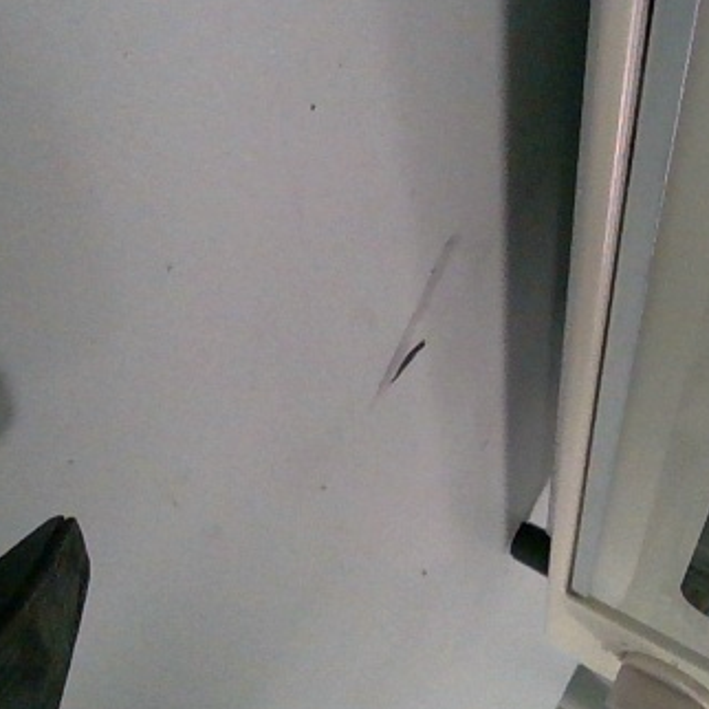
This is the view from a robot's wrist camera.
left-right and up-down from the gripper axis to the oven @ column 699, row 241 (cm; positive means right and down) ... 5.8, -0.3
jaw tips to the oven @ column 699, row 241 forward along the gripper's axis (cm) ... 7.6
